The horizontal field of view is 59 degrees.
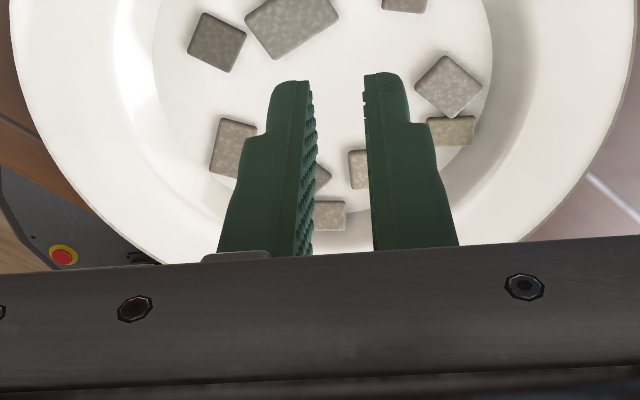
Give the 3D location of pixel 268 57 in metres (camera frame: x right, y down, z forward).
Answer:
(-0.020, -0.055, 0.216)

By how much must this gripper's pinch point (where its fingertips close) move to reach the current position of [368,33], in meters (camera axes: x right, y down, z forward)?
(0.012, -0.035, 0.048)

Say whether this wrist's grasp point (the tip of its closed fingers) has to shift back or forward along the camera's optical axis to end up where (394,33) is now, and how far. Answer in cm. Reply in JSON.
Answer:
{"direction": "forward", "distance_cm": 4.7}

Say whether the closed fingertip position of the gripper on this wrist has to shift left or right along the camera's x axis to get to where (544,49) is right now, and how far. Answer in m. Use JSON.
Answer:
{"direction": "right", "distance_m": 0.073}

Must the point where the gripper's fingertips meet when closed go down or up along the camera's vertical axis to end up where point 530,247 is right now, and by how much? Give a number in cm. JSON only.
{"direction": "down", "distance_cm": 3.3}

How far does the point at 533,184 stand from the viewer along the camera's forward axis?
0.757 feet

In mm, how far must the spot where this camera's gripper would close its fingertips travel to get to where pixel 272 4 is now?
62

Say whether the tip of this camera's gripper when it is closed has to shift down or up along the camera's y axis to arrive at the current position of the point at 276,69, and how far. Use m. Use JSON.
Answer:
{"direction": "up", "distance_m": 0.024}

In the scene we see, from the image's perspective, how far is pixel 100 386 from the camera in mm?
68

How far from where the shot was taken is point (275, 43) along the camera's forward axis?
0.21 metres

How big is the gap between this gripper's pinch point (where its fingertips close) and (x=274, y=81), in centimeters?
6.8

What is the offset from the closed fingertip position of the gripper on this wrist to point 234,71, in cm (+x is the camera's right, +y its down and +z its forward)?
(-3.9, -2.4, 5.8)

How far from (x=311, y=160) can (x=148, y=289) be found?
7.0 centimetres

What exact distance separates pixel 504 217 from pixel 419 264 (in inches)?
7.02

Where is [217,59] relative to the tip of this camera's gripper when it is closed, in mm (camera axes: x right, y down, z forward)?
(-44, -27, 52)

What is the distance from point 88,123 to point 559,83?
17.8 centimetres

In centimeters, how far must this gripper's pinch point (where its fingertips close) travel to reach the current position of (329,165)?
8.5

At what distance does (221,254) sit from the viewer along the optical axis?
0.314 feet

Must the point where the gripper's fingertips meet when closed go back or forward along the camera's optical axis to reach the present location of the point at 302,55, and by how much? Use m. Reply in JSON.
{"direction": "forward", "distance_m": 0.054}

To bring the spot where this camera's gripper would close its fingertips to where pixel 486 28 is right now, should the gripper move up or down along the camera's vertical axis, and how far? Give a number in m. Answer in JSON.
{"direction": "up", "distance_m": 0.037}
